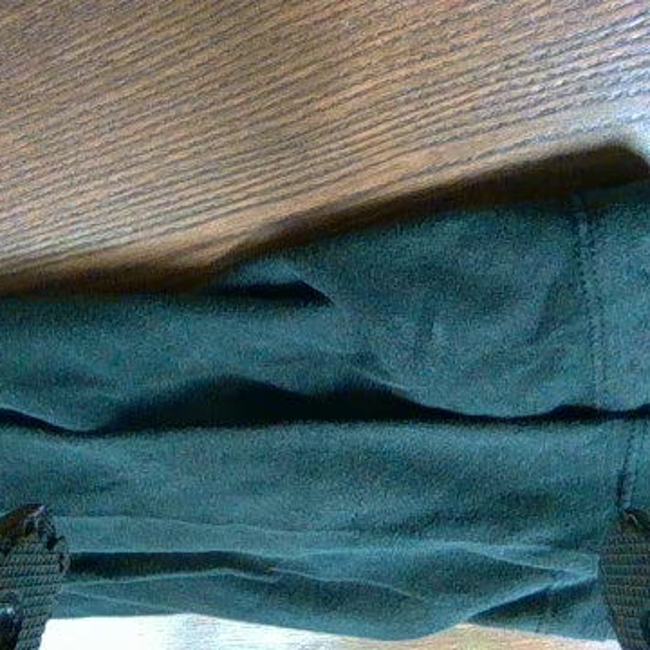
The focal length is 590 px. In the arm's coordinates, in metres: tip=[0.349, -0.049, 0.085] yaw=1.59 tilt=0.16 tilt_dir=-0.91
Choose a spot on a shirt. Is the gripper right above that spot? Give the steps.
Shirt: at (300, 362)
Where the gripper would land: (370, 293)
Error right in the image: about -0.023 m
Error up in the image: about -0.028 m
Image right, in the arm's axes = (cos(yaw), sin(yaw)) = (cos(1.59), sin(1.59)) = (-0.019, 1.000)
Image up, in the arm's axes = (-sin(yaw), cos(yaw)) = (-1.000, -0.019)
Move = error right * image right + error up * image up = -0.023 * (-0.019, 1.000) + (-0.028) * (-1.000, -0.019) = (0.028, -0.022) m
Goal = tip + move = (0.349, -0.049) + (0.028, -0.022) = (0.377, -0.071) m
Length of the move = sqrt(0.028^2 + (-0.022)^2) = 0.036 m
Lined up (within 0.02 m)? 0.036 >= 0.02, so no
